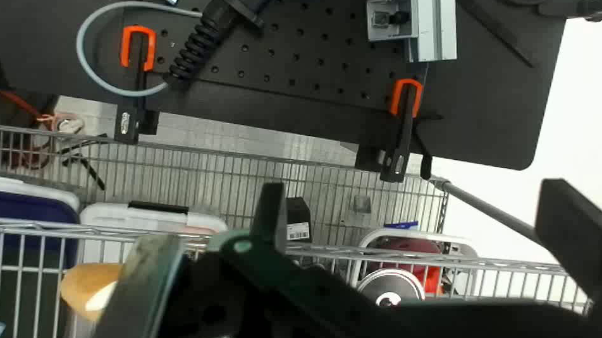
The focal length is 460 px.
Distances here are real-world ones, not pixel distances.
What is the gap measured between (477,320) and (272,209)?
0.217 feet

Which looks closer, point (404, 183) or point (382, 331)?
point (382, 331)

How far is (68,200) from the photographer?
36.43 inches

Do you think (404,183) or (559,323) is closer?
(559,323)

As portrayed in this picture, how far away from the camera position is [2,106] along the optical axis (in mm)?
1120

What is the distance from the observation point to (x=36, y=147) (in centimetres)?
117.1

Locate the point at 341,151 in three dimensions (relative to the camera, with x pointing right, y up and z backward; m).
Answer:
(0.107, 0.047, -1.226)

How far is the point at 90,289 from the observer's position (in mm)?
494

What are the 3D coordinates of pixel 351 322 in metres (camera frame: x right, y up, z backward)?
(0.009, -0.028, -0.085)

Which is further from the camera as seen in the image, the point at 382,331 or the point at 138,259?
the point at 138,259

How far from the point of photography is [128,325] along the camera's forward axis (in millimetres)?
93

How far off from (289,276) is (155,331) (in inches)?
1.11

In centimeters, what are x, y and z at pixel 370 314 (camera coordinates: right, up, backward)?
(1.3, -2.7, -8.7)

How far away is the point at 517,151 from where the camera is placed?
533 mm

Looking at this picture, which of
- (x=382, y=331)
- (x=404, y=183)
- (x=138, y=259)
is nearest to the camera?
(x=382, y=331)

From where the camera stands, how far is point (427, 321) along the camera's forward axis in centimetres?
9.1

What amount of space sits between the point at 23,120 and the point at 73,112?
106 mm

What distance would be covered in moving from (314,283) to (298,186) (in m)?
1.113

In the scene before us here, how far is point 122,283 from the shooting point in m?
0.106

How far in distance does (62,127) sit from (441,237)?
96.2cm

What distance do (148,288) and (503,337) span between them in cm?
7.3

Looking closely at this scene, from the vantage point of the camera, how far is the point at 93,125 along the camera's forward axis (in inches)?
47.35

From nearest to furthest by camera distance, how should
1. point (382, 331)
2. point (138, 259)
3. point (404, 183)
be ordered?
point (382, 331)
point (138, 259)
point (404, 183)
